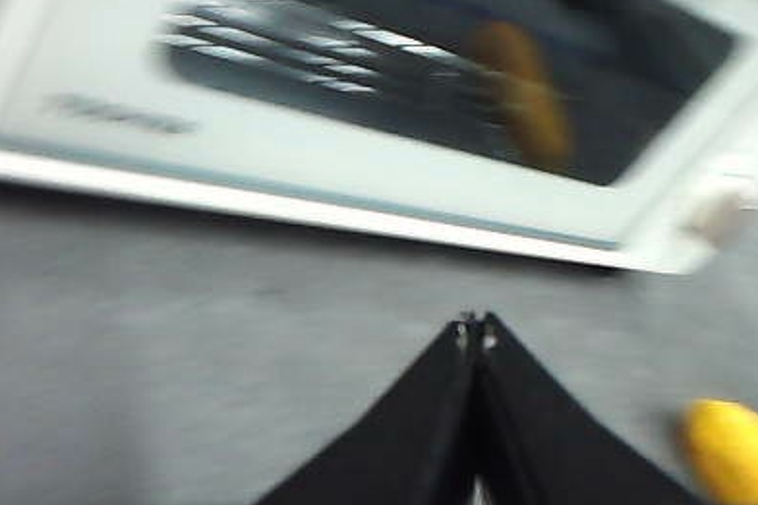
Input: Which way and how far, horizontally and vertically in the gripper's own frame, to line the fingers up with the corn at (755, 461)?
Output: You'd move 11.7 centimeters to the right and 17.7 centimeters down.
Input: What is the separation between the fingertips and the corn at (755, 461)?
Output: That's about 29.2 centimeters.
